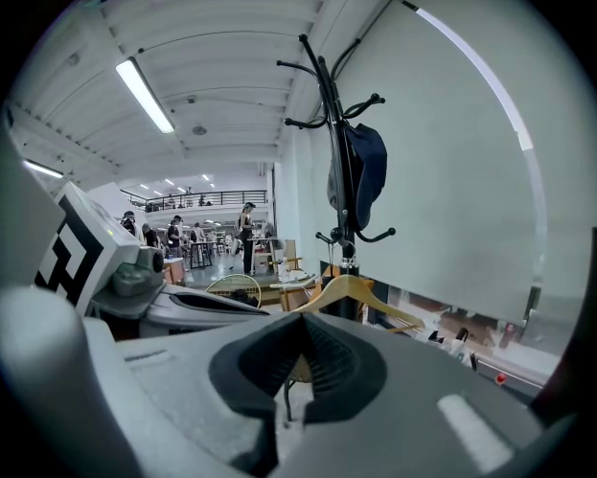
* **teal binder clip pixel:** No teal binder clip in this image.
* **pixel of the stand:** (338, 159)
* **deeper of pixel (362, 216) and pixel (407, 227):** Pixel (407, 227).
